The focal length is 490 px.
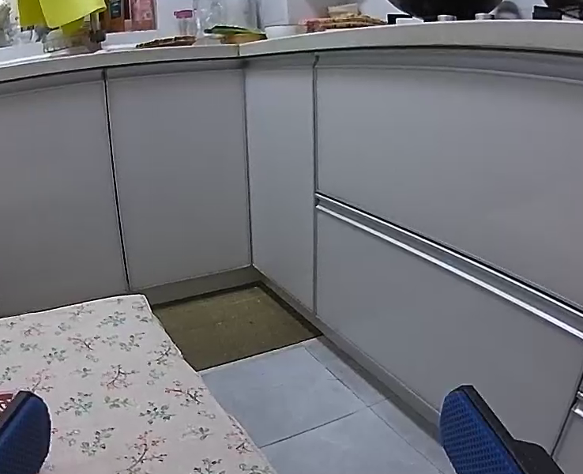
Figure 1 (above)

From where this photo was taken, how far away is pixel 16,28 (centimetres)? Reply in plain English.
Roughly 148 centimetres from the viewpoint.
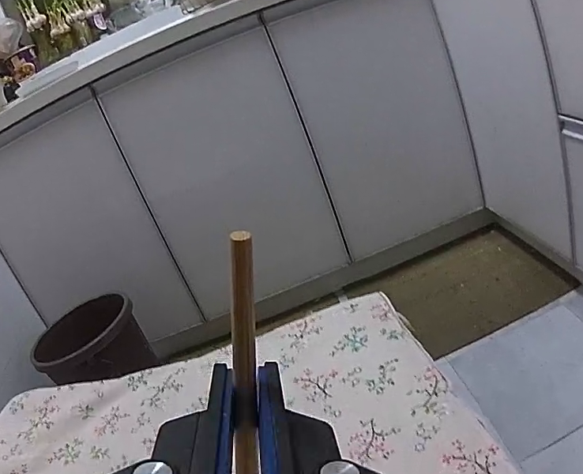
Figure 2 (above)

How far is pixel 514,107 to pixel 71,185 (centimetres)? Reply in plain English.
Estimated: 98 centimetres.
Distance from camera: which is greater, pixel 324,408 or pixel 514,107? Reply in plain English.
Pixel 514,107, it's more distant.
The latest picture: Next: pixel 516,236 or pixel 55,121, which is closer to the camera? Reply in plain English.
pixel 55,121
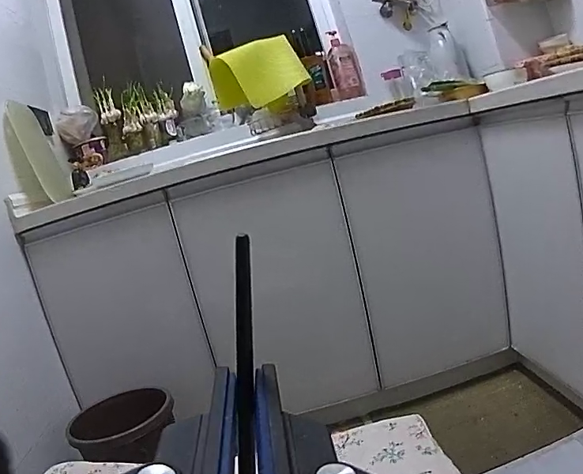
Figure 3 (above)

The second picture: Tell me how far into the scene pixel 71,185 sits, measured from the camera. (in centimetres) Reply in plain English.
103 centimetres or so.
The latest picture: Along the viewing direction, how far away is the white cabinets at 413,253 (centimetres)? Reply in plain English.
Maybe 120 centimetres.
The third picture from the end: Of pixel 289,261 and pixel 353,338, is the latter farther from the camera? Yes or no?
No
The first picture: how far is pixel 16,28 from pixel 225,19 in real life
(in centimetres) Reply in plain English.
The distance is about 78 centimetres.
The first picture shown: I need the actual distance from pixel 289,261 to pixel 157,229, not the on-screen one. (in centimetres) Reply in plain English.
Roughly 39 centimetres.
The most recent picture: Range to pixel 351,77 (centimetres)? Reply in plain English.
Somewhere near 168 centimetres.
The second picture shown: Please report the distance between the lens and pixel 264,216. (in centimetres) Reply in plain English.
Close to 114 centimetres.
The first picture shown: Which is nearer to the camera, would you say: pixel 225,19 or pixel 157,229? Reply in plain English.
Should be pixel 157,229.
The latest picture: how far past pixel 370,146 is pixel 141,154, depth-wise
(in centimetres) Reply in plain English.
48 centimetres more distance.
